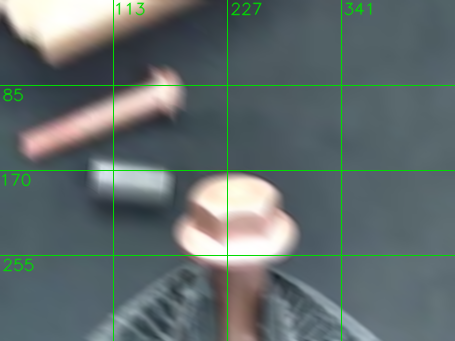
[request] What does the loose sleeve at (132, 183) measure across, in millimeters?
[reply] Approximately 20 millimeters
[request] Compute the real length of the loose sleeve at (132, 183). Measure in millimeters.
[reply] Approximately 37 millimeters
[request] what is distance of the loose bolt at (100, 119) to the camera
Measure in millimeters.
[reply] Approximately 282 millimeters
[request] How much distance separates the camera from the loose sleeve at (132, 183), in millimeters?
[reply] Approximately 283 millimeters
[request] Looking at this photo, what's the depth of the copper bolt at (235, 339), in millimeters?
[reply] Approximately 130 millimeters
